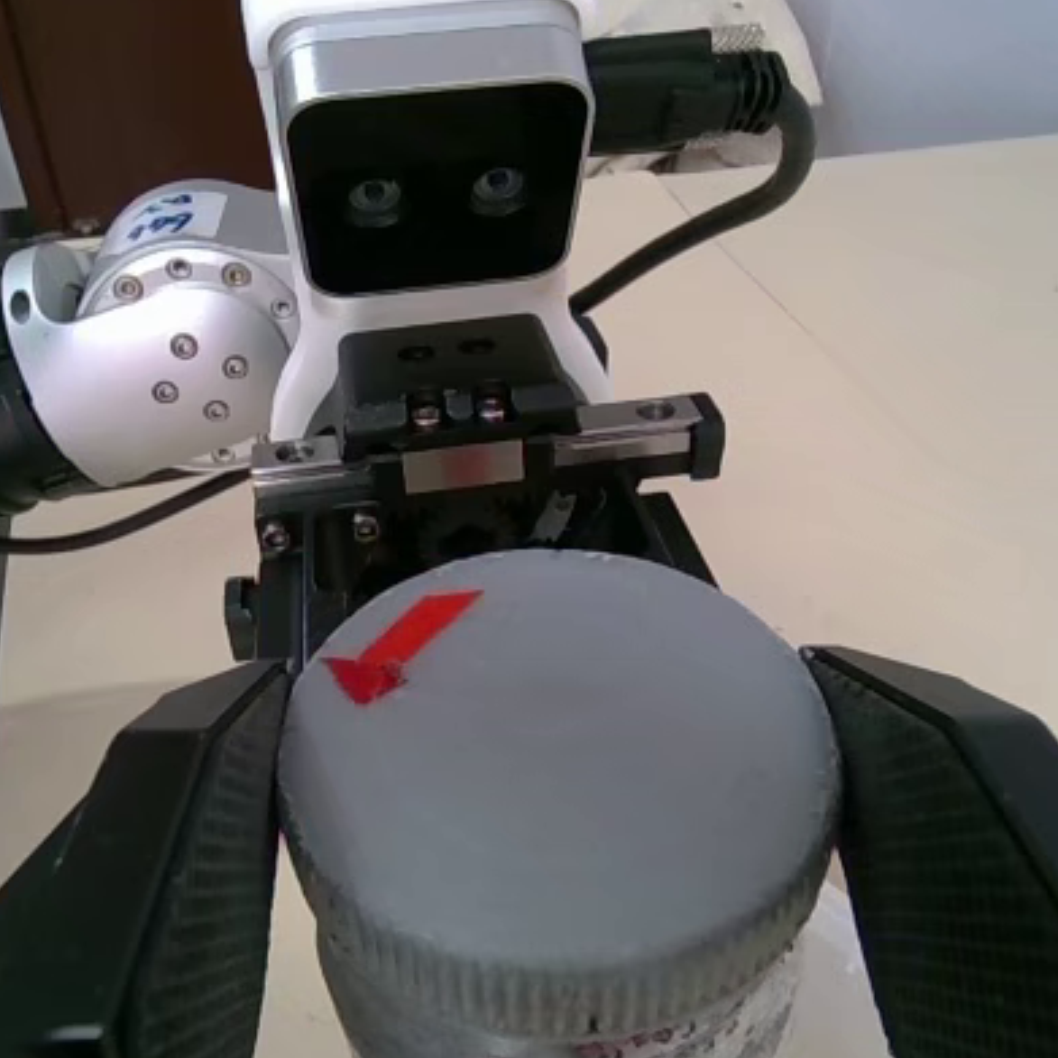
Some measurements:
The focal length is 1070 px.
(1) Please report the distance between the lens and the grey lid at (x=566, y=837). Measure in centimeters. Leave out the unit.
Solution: 8.3
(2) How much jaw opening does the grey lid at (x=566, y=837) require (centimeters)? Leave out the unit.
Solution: 4.6
